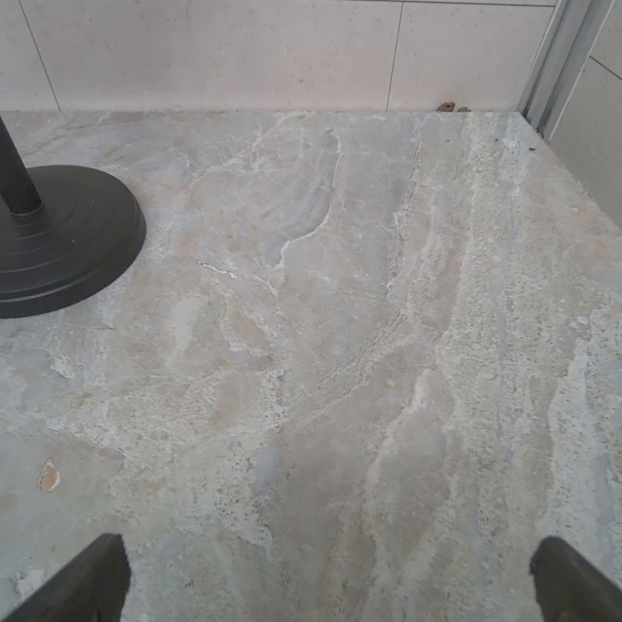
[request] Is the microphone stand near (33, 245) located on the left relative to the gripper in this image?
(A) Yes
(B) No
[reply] (A)
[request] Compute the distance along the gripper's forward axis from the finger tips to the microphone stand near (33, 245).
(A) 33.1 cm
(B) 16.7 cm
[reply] (B)
